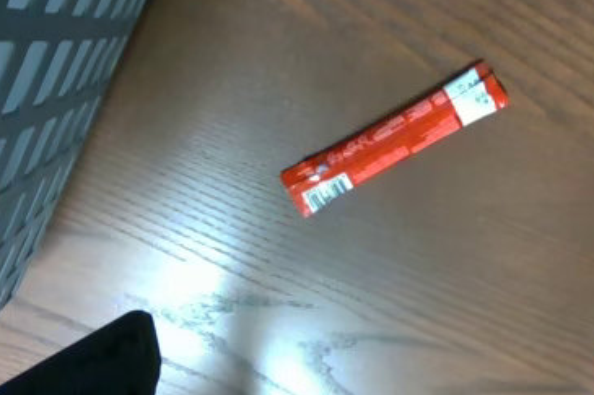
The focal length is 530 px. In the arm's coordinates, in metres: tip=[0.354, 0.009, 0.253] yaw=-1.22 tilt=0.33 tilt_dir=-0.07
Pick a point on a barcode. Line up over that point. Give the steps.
Barcode: at (336, 186)
Going straight down, the gripper lands at: (317, 143)
Offset right in the image ≈ 0.012 m
Offset up in the image ≈ -0.029 m
Image right, in the arm's axes = (cos(yaw), sin(yaw)) = (cos(-1.22), sin(-1.22)) = (0.344, -0.939)
Image up, in the arm's axes = (-sin(yaw), cos(yaw)) = (0.939, 0.344)
Move = offset right * image right + offset up * image up = 0.012 * (0.344, -0.939) + (-0.029) * (0.939, 0.344) = (-0.023, -0.021) m
New position = tip + move = (0.354, 0.009) + (-0.023, -0.021) = (0.331, -0.012) m
Distance to move = sqrt((-0.023)^2 + (-0.021)^2) = 0.031 m
Lined up before the move (within 0.02 m)? 0.031 >= 0.02, so no
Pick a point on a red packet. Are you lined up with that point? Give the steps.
Red packet: at (471, 96)
Going straight down, the gripper lands at: (317, 143)
Offset right in the image ≈ 0.102 m
Offset up in the image ≈ 0.032 m
Image right, in the arm's axes = (cos(yaw), sin(yaw)) = (cos(-1.22), sin(-1.22)) = (0.344, -0.939)
Image up, in the arm's axes = (-sin(yaw), cos(yaw)) = (0.939, 0.344)
Move = offset right * image right + offset up * image up = 0.102 * (0.344, -0.939) + 0.032 * (0.939, 0.344) = (0.065, -0.085) m
New position = tip + move = (0.354, 0.009) + (0.065, -0.085) = (0.419, -0.076) m
Distance to move = sqrt(0.065^2 + (-0.085)^2) = 0.107 m
Lined up (within 0.02 m)? 0.107 >= 0.02, so no
